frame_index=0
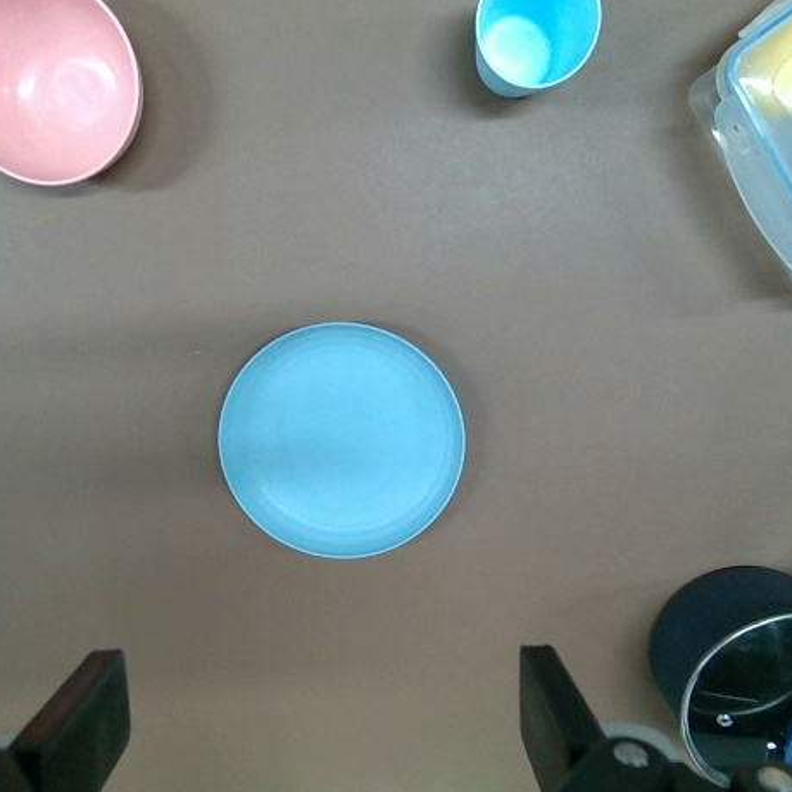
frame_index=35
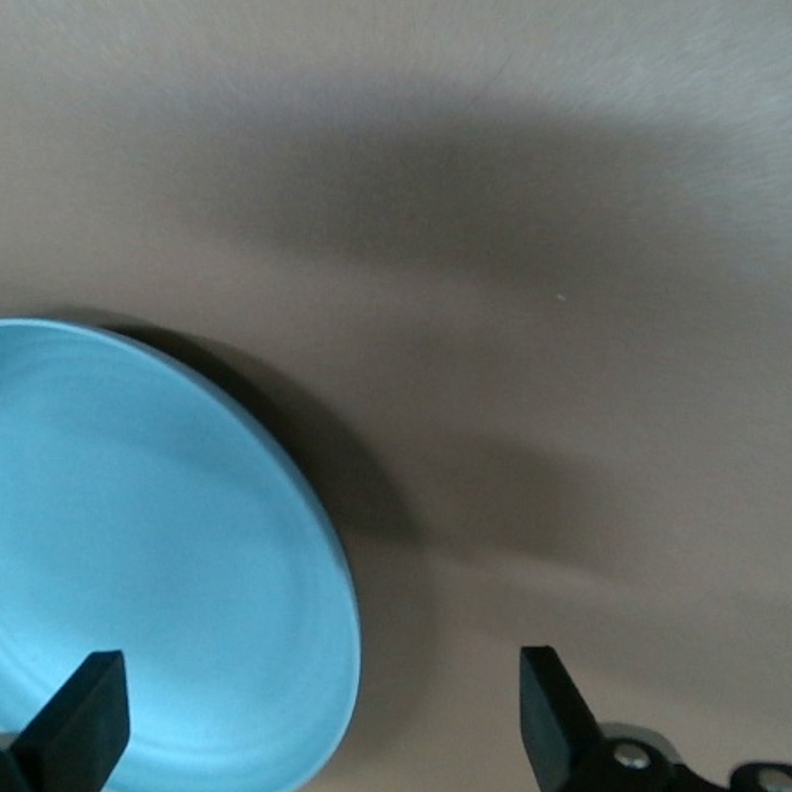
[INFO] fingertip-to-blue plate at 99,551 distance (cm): 14
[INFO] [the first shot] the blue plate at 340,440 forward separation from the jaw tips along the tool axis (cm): 41
